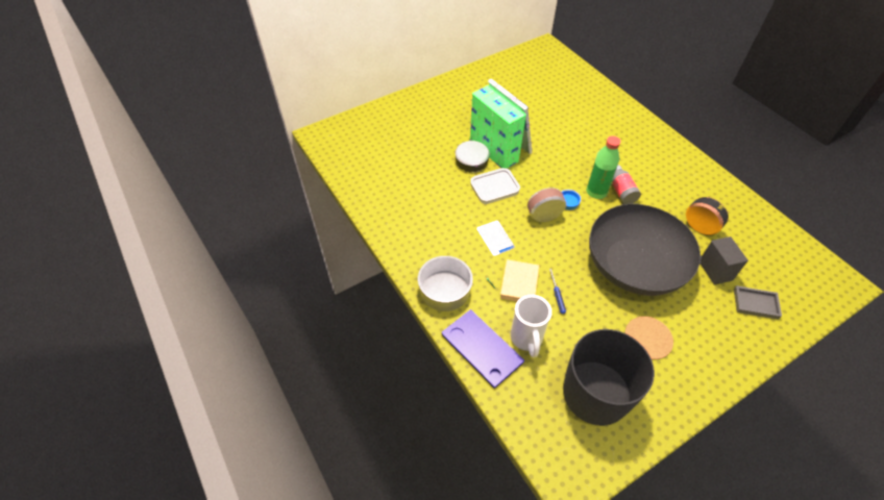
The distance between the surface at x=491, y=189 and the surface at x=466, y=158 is 4 inches.
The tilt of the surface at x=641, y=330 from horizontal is 0°.
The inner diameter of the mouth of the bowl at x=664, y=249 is 9 inches.
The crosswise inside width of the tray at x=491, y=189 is 3 inches.
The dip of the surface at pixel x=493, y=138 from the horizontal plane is 90°.
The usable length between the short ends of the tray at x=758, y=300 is 3 inches.
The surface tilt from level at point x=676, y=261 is 34°.
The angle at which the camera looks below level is 54°.
